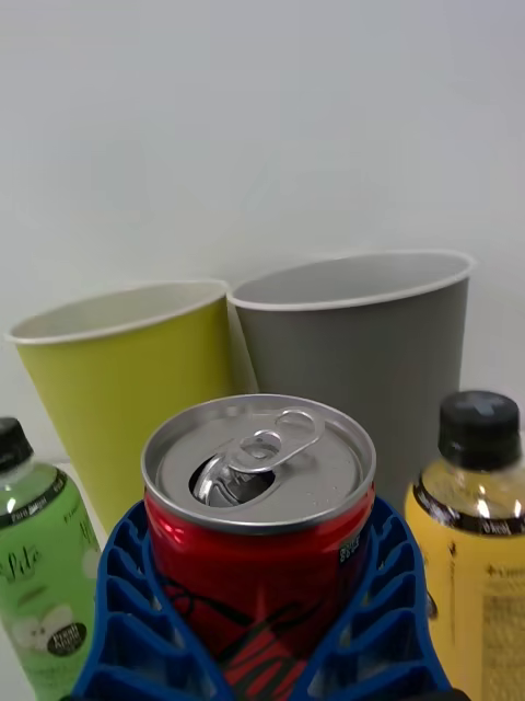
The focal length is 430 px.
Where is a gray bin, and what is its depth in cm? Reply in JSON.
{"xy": [388, 344], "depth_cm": 29.0}
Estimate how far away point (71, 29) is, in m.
0.399
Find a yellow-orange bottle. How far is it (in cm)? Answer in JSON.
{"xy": [467, 519], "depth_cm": 16.7}
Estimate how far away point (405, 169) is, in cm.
41.0
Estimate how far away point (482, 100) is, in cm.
38.3
